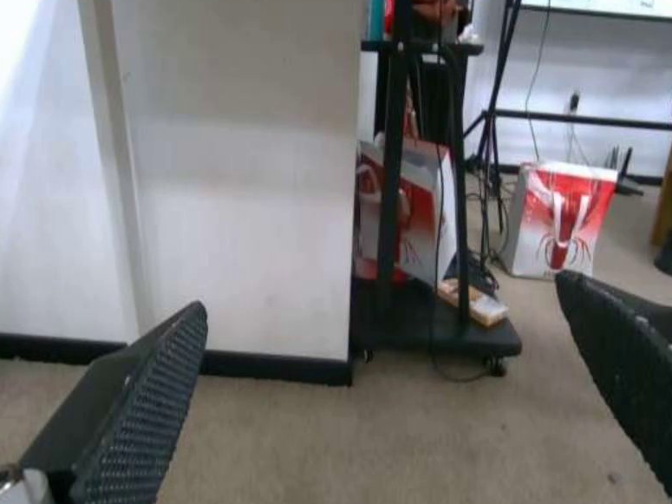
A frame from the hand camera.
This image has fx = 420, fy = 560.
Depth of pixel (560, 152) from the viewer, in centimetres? 281.5 cm
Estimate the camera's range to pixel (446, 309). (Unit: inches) 44.1 in
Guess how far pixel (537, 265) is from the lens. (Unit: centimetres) 149.7 cm
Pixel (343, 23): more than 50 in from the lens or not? no
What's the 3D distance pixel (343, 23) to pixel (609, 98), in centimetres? 271.0 cm
